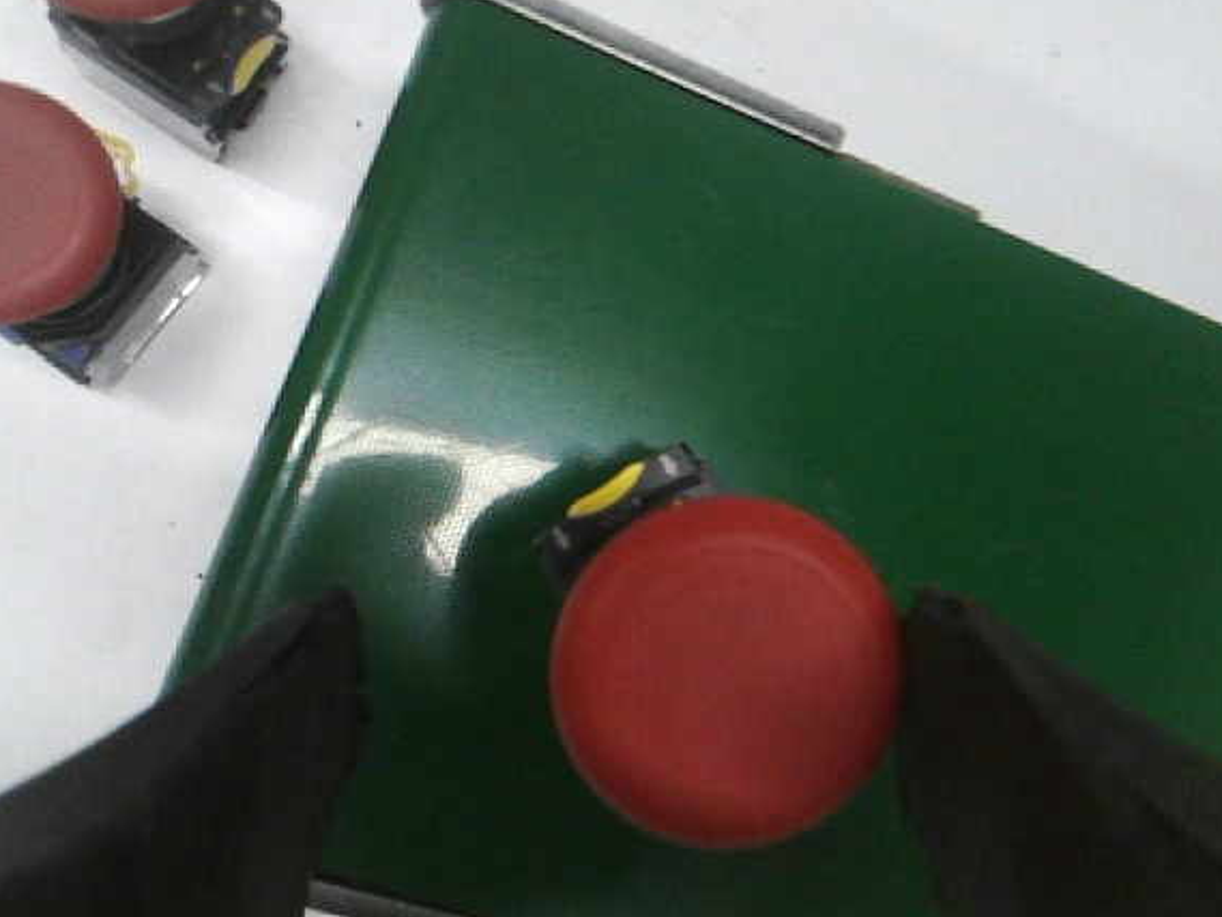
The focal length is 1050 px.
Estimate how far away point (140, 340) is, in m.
0.230
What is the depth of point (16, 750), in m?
0.226
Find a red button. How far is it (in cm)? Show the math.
Pixel: (729, 664)
Endpoints: (726, 497), (726, 847)
Span in the image = 847 - 497 = 350 px
True span: about 3.8 cm
Distance from the camera = focal length * true span / span in the image = 1050 * 3.8 / 350 = 11.4 cm
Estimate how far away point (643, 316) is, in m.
0.191
